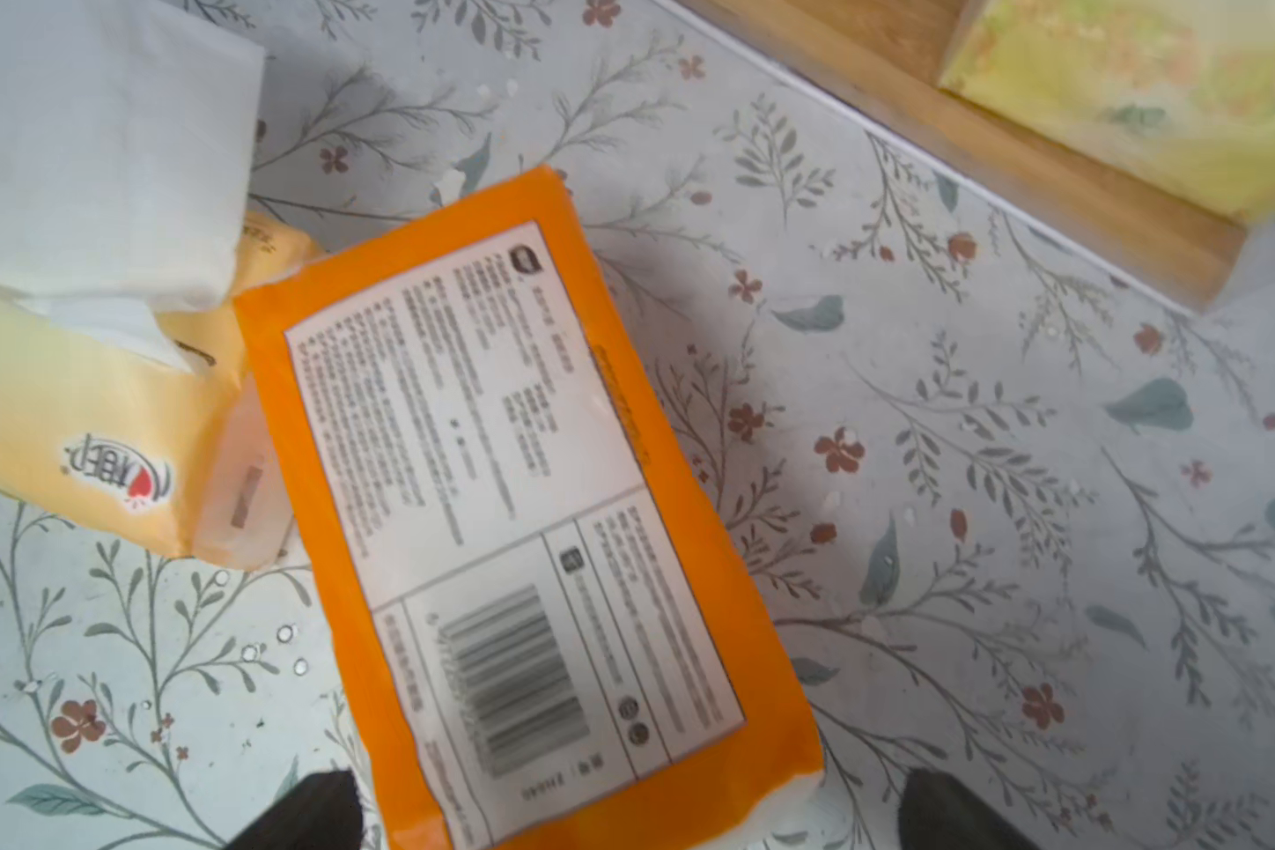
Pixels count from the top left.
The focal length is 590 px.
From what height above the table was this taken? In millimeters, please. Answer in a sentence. The camera is 211 millimeters above the table.
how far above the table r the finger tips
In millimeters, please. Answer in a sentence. The fingertips are 108 millimeters off the table.
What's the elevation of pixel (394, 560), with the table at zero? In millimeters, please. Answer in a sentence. Pixel (394, 560) is 73 millimeters above the table.
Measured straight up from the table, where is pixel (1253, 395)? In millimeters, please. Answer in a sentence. Measured up from the table, pixel (1253, 395) is at 0 millimeters.
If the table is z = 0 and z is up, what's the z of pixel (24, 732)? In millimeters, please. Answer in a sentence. Pixel (24, 732) is 0 millimeters above the table.
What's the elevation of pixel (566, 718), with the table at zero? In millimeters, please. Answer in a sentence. Relative to the table, the height of pixel (566, 718) is 75 millimeters.
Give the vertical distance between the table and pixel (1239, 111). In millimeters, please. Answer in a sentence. Measured up from the table, pixel (1239, 111) is at 52 millimeters.
